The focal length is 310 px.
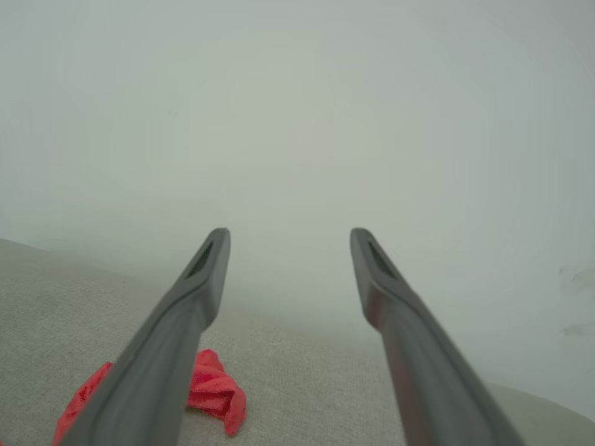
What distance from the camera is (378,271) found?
0.277 ft

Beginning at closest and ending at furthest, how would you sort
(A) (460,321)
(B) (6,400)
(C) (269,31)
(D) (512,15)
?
(B) (6,400), (D) (512,15), (C) (269,31), (A) (460,321)

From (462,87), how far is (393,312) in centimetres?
47.7

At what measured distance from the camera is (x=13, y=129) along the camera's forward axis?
0.669 m

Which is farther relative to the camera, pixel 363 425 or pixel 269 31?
pixel 269 31

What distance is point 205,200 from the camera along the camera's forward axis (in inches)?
23.16

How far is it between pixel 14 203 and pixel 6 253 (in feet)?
1.282

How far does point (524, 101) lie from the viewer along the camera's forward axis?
16.70 inches

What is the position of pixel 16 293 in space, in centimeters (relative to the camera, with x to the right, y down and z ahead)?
(-36.6, 9.3, 36.7)

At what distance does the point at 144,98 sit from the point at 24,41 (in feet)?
1.093

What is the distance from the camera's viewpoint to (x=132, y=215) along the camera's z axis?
25.36 inches

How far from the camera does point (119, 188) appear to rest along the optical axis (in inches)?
24.95

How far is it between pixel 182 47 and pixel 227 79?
4.06 inches

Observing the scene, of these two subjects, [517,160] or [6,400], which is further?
[517,160]

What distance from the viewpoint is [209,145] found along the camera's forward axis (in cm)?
55.7

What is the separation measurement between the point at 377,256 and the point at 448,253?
0.472m

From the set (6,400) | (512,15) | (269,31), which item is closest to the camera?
(6,400)

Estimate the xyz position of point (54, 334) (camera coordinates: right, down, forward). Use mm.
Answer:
(-266, 122, 313)

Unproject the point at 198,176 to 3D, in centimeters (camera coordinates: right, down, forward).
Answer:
(-19.4, -9.1, 57.8)

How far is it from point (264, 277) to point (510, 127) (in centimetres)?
47.7

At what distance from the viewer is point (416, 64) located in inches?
17.48

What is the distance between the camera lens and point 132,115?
57.9 cm
